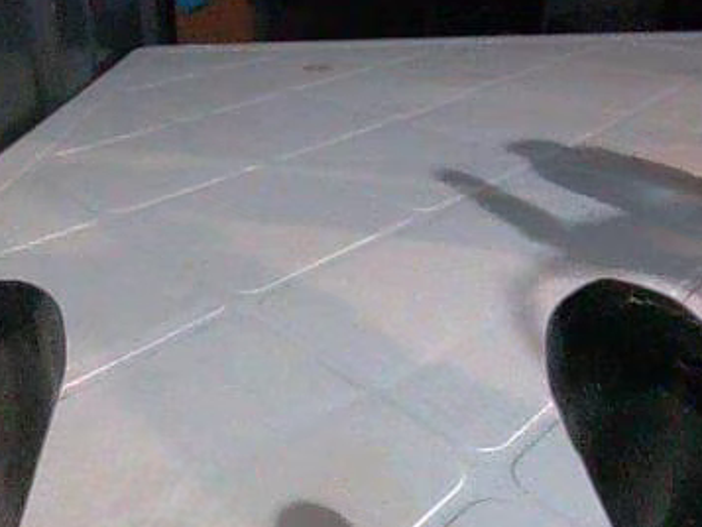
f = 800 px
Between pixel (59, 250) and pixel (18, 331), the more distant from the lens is pixel (59, 250).
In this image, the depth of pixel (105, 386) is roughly 238 mm.
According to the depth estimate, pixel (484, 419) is 227 mm from the camera.
